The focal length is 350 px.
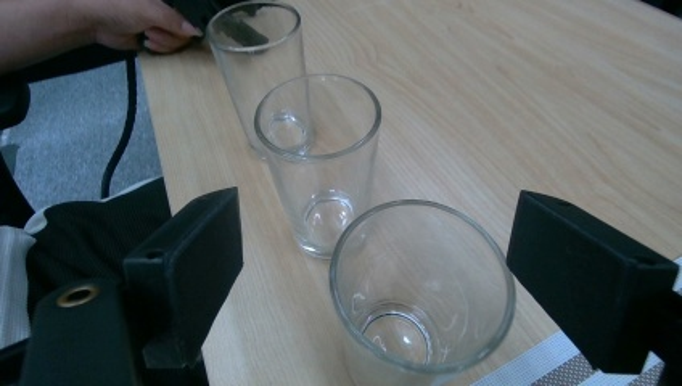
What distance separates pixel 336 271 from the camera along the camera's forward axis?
0.408ft

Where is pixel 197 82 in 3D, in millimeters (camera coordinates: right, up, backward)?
(-156, 119, -379)

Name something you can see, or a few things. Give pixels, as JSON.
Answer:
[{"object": "glass", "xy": [422, 293]}]

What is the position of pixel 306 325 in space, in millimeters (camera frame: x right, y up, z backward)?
(-21, -83, -219)

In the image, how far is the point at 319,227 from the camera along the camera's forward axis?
209mm

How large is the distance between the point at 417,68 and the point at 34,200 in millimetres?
1243

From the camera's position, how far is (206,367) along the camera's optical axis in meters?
0.206

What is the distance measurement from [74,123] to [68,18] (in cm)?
114.8

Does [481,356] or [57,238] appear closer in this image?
[481,356]

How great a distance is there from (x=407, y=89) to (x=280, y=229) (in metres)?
0.199

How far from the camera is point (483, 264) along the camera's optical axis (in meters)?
0.132

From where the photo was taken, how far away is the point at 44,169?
3.738 feet

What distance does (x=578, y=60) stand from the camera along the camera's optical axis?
1.240 feet

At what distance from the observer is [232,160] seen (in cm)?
30.6

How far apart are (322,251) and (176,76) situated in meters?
0.284

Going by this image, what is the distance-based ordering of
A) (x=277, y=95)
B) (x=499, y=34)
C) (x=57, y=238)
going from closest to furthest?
(x=277, y=95)
(x=57, y=238)
(x=499, y=34)

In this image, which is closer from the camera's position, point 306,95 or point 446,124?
point 306,95

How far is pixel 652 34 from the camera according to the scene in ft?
1.317
